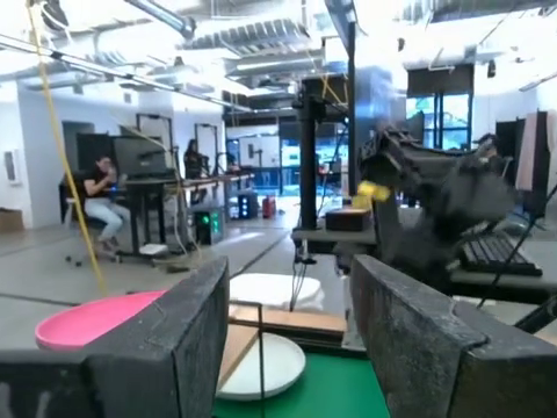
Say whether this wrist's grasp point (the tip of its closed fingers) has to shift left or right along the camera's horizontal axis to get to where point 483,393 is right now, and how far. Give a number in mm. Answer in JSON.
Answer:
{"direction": "right", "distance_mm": 25}

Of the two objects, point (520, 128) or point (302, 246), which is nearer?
point (302, 246)

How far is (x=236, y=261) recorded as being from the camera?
385.4 centimetres

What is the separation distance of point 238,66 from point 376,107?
172.35 inches

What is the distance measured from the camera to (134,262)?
3.988 metres

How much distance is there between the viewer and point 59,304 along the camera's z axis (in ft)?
9.515

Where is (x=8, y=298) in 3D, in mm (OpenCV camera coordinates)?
(-2289, 763, 3031)

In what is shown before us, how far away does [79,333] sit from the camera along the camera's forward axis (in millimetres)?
394

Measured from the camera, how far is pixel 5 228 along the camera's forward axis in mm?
5421

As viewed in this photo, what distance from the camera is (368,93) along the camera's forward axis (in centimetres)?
103.3

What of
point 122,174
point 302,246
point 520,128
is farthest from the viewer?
point 520,128

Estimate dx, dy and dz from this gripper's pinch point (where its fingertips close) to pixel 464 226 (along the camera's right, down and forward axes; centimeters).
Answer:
(20.1, 0.0, 31.5)

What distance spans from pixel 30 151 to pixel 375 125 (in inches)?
231.35

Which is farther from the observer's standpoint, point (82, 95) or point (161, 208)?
point (82, 95)

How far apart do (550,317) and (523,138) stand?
5071 mm

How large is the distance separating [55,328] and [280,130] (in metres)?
5.093

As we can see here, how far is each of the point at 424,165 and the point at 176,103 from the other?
5.462 metres

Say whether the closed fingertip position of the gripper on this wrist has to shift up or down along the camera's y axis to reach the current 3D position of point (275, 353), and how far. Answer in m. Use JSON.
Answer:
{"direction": "down", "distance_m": 0.243}

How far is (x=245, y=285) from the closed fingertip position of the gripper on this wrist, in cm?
157.2

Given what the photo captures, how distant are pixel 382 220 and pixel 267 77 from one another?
5.011 m

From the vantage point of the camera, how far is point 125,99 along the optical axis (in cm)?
546.8

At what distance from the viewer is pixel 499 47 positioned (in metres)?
4.643

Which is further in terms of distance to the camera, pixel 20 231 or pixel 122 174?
pixel 20 231

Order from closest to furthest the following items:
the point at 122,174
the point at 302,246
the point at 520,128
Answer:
the point at 302,246
the point at 122,174
the point at 520,128

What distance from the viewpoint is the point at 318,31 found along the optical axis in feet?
13.884

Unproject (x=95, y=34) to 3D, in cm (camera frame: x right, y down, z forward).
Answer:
(-212.7, -203.3, 424.8)

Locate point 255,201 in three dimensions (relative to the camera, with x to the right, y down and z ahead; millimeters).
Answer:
(-337, -109, 5484)
